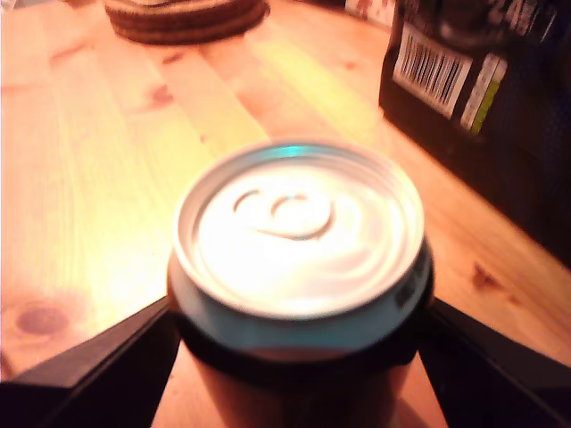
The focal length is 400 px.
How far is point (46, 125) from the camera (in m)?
0.330
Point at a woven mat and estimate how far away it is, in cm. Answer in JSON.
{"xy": [183, 17], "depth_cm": 42.3}
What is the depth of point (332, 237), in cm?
9.1
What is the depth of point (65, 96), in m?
0.362
